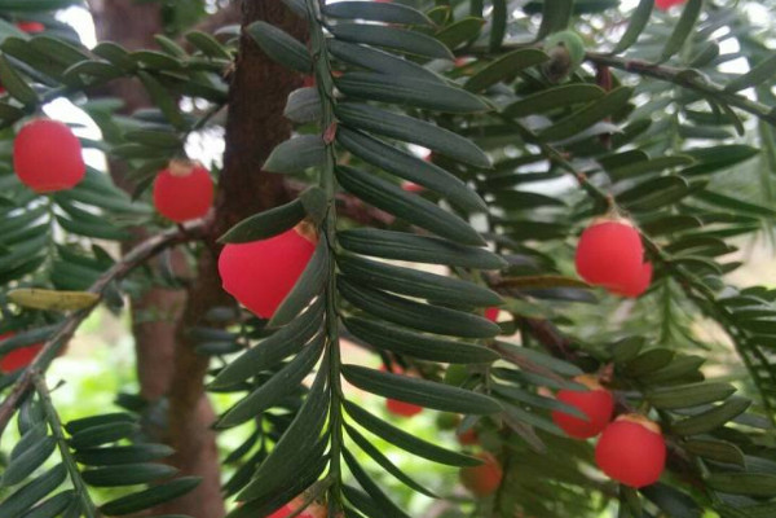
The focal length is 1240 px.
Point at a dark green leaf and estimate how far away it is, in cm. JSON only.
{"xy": [417, 249], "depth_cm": 15.1}
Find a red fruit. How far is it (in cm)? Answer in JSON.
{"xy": [265, 270], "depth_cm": 15.2}
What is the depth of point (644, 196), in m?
0.210
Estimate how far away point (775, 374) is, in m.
0.194
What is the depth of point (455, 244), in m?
0.153
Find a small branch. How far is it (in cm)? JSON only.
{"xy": [660, 74], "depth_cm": 19.1}
